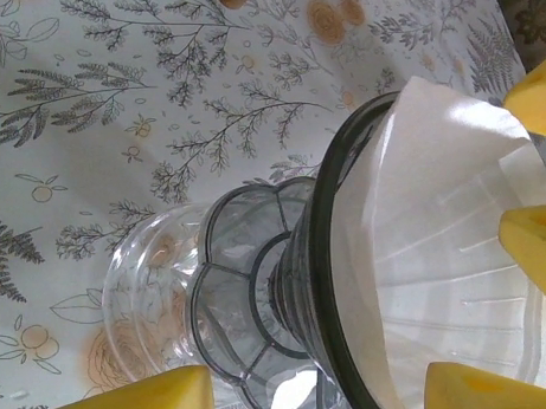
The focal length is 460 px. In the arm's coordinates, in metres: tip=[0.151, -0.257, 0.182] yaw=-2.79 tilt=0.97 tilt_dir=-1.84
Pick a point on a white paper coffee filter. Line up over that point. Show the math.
White paper coffee filter: at (429, 286)
Spot straight below the gripper: (319, 384)
Gap right in the image: about 0.076 m
Gap up in the image: about 0.028 m
Image right, in the arm's axes = (cos(yaw), sin(yaw)) = (cos(-2.79), sin(-2.79)) = (-0.939, -0.344)
Image up, in the arm's axes = (-sin(yaw), cos(yaw)) = (0.344, -0.939)
Move = gap right * image right + gap up * image up = 0.076 * (-0.939, -0.344) + 0.028 * (0.344, -0.939) = (-0.062, -0.052) m
Target = tip + move = (0.151, -0.257) + (-0.062, -0.052) = (0.089, -0.309) m
Length of the move = sqrt((-0.062)^2 + (-0.052)^2) = 0.081 m
Lined up to begin with (within 0.02 m)? 0.081 >= 0.02, so no
